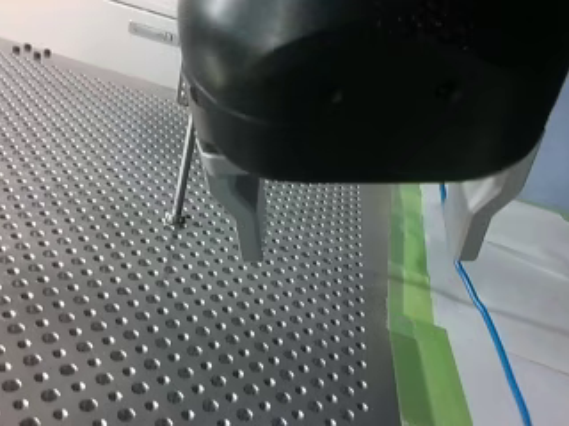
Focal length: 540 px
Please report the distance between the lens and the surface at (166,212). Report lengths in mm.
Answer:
489 mm
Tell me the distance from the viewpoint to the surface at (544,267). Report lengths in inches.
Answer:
25.3 in
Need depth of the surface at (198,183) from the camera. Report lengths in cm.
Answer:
56.0 cm
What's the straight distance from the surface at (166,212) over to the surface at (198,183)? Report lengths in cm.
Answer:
7.9 cm
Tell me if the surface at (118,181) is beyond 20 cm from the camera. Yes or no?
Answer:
yes
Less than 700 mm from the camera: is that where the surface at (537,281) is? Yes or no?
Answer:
yes
